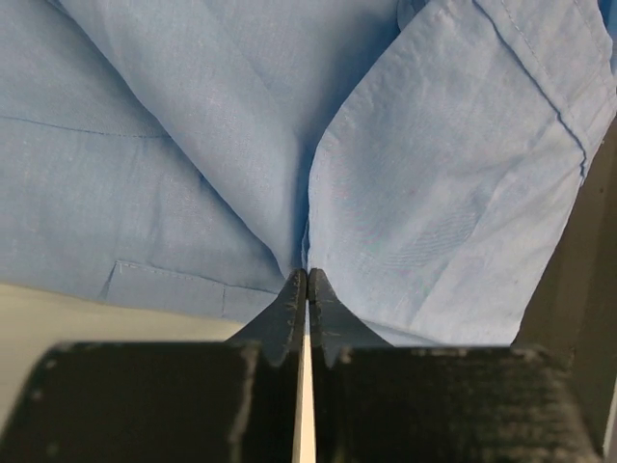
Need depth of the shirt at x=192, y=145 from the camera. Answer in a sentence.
I'd estimate 14.4 cm.
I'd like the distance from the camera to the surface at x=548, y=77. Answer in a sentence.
I'd say 18.2 cm.
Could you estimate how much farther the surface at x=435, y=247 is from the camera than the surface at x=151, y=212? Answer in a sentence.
The gap is 3.8 cm.
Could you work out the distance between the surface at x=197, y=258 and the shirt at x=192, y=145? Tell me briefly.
Estimated: 5.0 cm.
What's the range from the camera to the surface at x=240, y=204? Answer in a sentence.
The surface at x=240, y=204 sits about 15.5 cm away.
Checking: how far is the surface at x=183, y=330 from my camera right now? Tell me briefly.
Close to 16.8 cm.
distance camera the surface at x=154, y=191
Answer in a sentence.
Its depth is about 15.6 cm.
